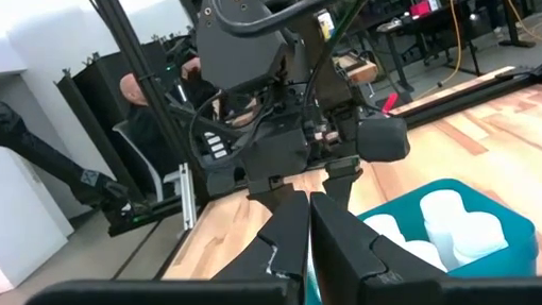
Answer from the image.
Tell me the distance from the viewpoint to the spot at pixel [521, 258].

Around 9.7 inches

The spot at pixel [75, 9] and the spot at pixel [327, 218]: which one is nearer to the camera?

The spot at pixel [327, 218]

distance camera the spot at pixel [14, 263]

Around 133.9 inches

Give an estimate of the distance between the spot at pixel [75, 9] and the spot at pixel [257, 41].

Around 169.7 inches

